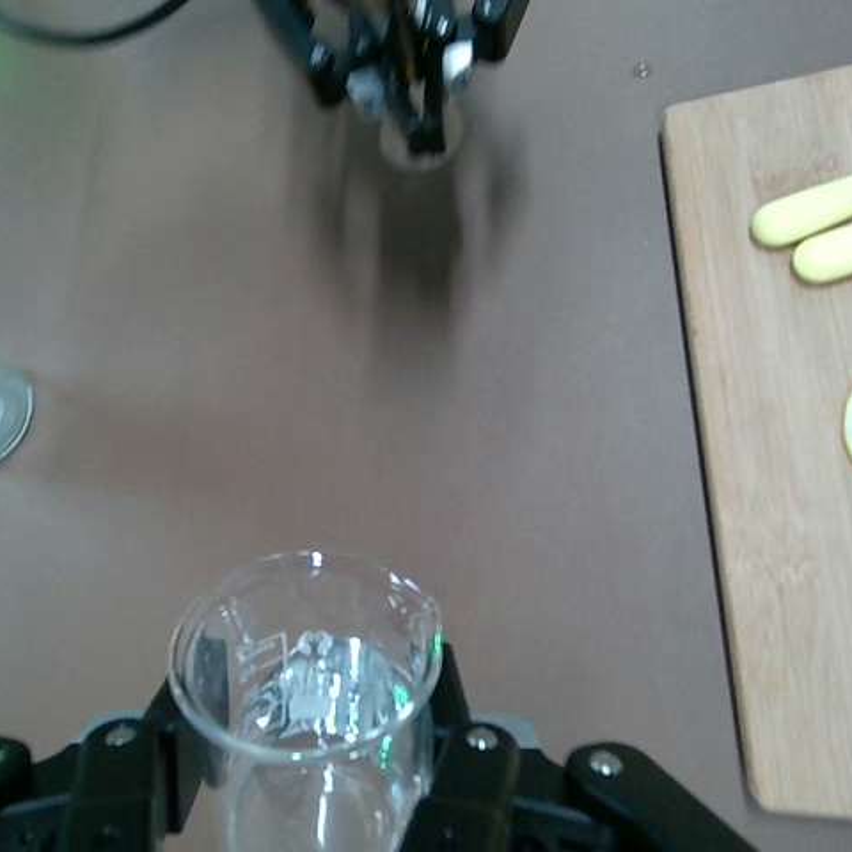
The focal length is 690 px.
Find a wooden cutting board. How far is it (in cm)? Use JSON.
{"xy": [822, 558], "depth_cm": 28.1}
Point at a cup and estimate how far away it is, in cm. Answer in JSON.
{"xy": [306, 661], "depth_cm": 16.7}
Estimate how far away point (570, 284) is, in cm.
36.3
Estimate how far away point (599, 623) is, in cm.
31.7
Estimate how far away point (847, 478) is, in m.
0.285
